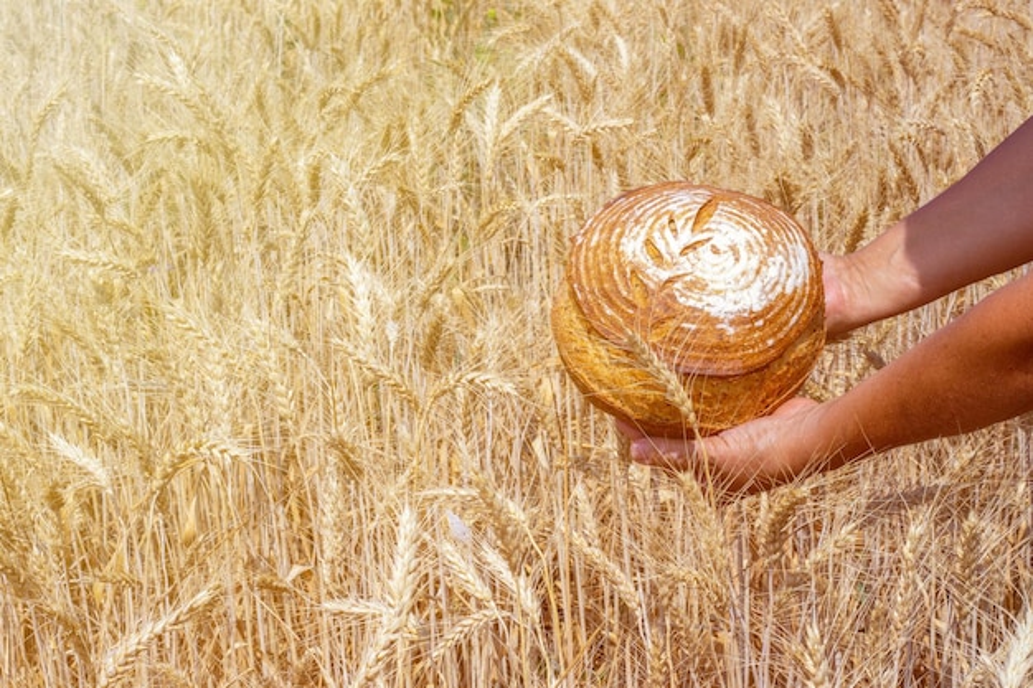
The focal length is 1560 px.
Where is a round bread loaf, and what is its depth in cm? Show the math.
Pixel: (690, 307)
Edges: (551, 317), (822, 297)
Apparent size = √((822 − 551)² + (317 − 297)²) = 272 px
Real size ≈ 23.5 cm
Depth = focal length × real size / apparent size = 1560 × 23.5 / 272 = 134.8 cm
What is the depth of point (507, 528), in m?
1.248
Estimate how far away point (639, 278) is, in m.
1.339
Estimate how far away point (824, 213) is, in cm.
190.2
